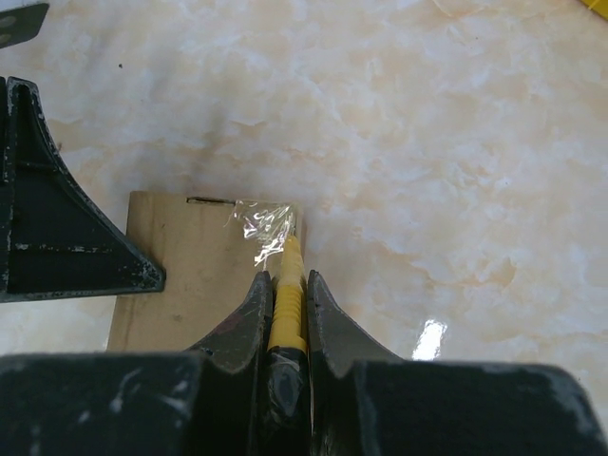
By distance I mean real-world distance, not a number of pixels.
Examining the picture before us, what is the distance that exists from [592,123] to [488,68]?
85mm

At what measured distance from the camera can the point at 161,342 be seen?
218 millimetres

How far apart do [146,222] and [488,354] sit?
0.794 ft

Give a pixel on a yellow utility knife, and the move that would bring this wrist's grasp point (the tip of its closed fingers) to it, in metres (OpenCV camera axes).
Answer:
(289, 285), offset (-0.001, -0.001, -0.020)

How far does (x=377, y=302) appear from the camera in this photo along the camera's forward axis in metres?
0.265

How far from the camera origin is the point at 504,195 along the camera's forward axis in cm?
26.9

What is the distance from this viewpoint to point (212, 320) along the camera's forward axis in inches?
8.37

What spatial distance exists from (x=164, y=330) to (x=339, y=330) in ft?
0.523

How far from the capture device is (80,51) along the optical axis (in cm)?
30.3

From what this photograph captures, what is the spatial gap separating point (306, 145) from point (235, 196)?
6.6 centimetres

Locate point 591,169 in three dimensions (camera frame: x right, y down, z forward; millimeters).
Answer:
(209, -45, 268)

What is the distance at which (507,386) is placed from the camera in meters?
0.033

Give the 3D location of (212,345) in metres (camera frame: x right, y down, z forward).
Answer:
(-0.020, 0.025, 0.080)

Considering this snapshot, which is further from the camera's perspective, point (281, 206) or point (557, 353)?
point (557, 353)

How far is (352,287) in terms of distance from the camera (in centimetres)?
26.7

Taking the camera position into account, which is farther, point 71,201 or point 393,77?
point 393,77

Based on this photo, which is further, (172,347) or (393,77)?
(393,77)

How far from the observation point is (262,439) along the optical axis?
0.257ft
